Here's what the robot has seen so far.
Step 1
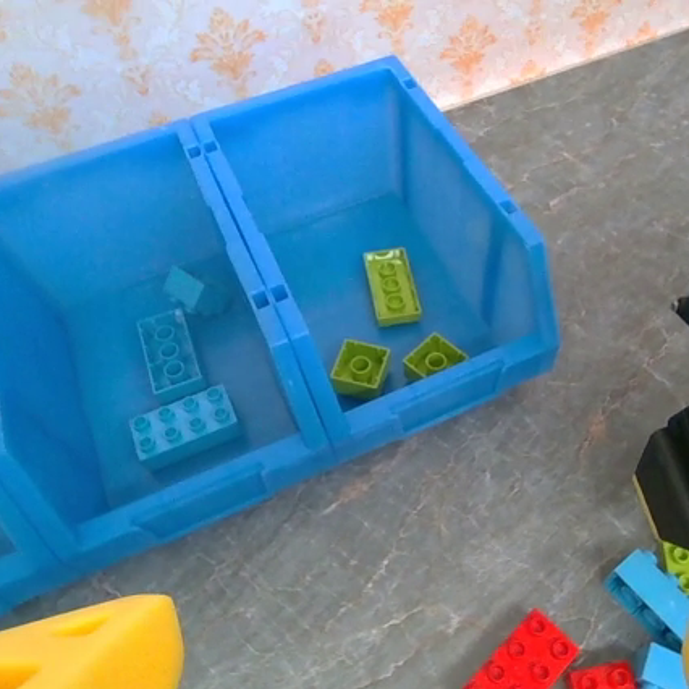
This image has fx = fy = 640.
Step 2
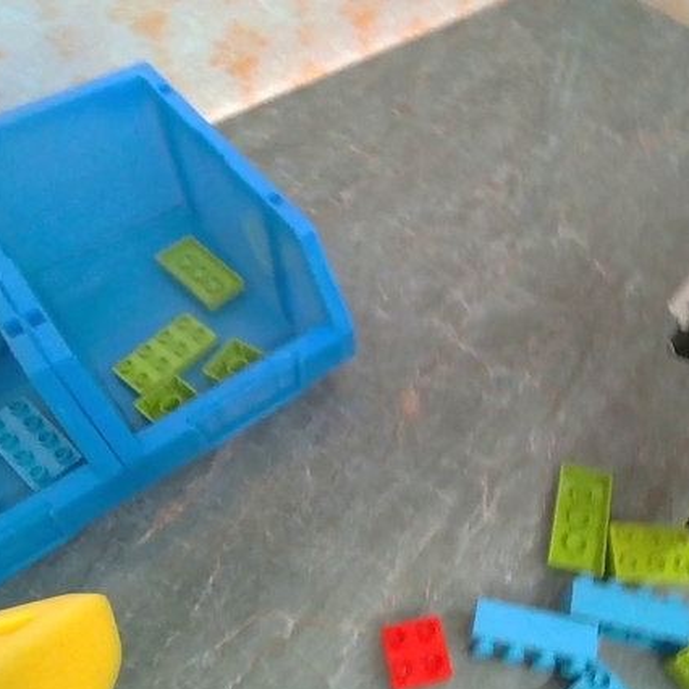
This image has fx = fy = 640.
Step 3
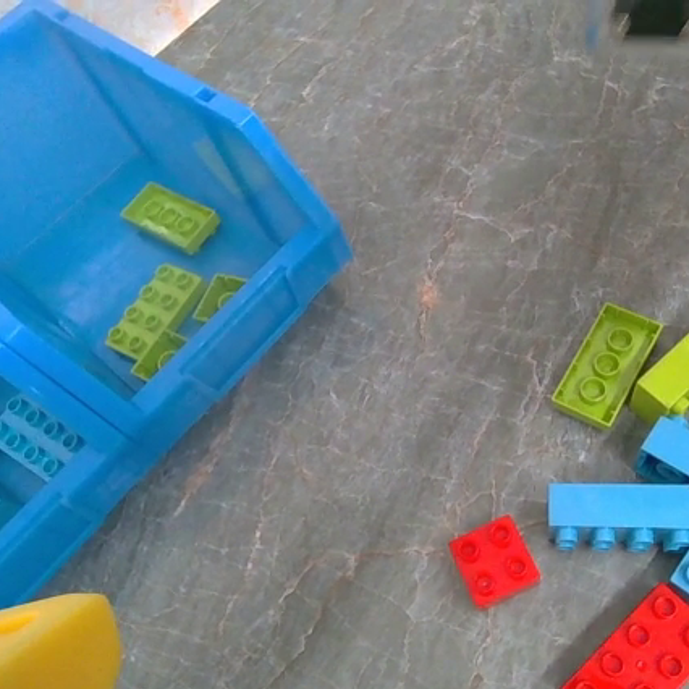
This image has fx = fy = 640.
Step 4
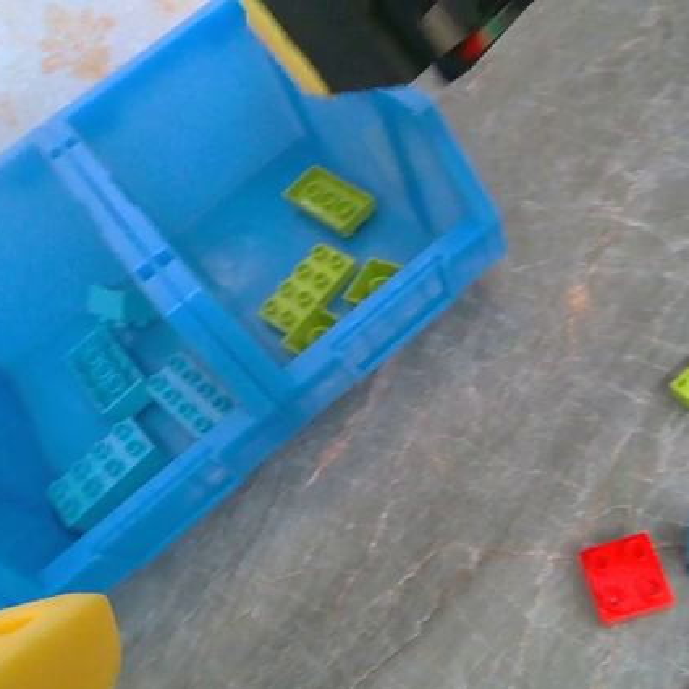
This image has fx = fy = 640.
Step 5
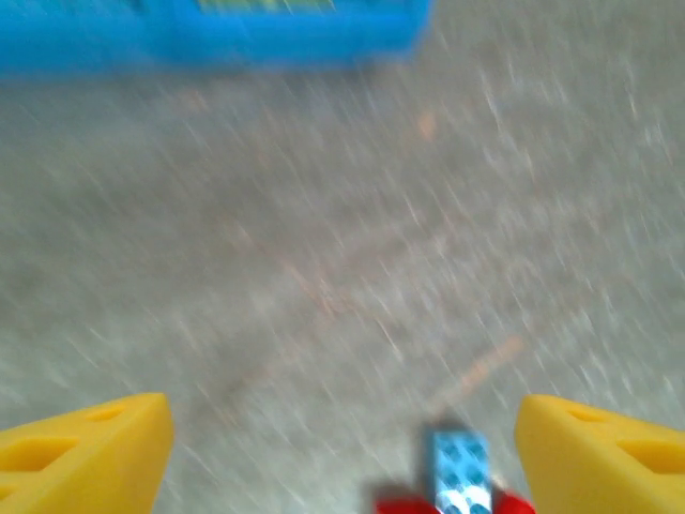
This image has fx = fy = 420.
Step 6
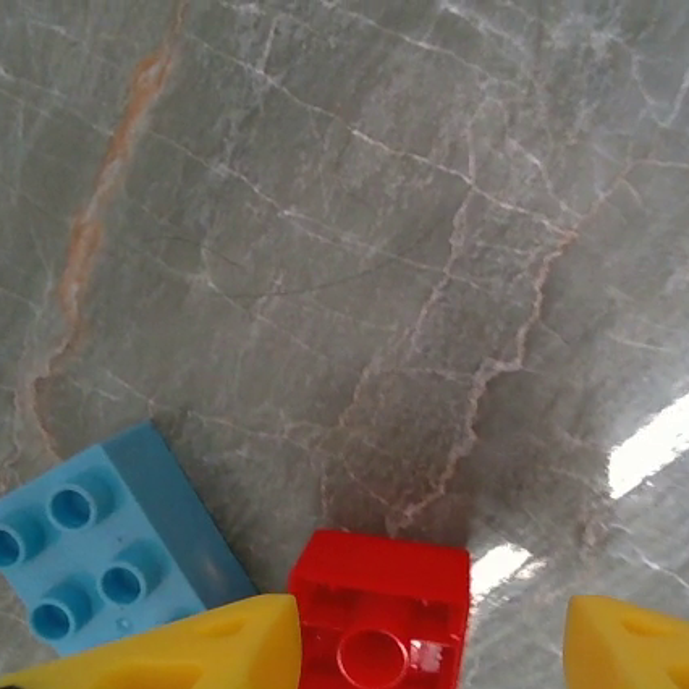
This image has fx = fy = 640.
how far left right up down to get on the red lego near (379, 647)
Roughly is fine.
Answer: 1 centimeter to the left and 2 centimeters down in the gripper's own frame.
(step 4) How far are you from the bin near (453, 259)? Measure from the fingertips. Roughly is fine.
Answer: Around 26 centimeters, I'd say.
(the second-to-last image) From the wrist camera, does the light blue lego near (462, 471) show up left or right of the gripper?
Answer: Confirmed: right.
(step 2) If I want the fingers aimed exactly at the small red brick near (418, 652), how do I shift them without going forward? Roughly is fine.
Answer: That's 1 centimeter to the left and 19 centimeters down.
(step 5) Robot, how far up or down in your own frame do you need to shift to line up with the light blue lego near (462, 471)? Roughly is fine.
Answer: Moving 15 centimeters down aligns it.
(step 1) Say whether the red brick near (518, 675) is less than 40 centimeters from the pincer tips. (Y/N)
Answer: Y.
